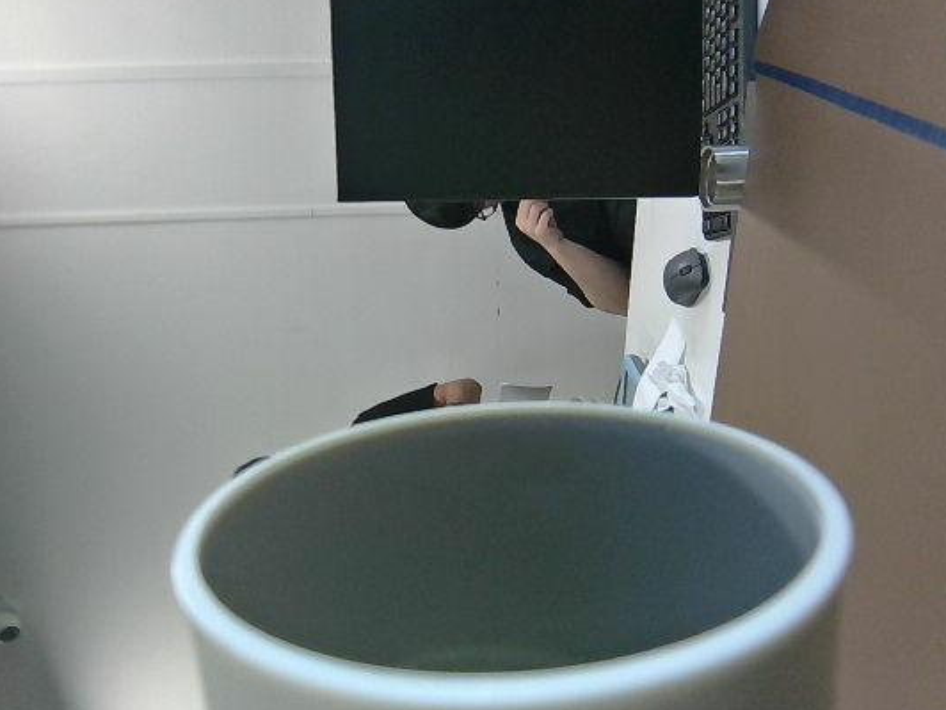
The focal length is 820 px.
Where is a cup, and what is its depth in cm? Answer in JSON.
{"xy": [530, 600], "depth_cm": 15.1}
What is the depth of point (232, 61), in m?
2.49
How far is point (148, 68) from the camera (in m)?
2.49
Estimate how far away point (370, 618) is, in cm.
14.1
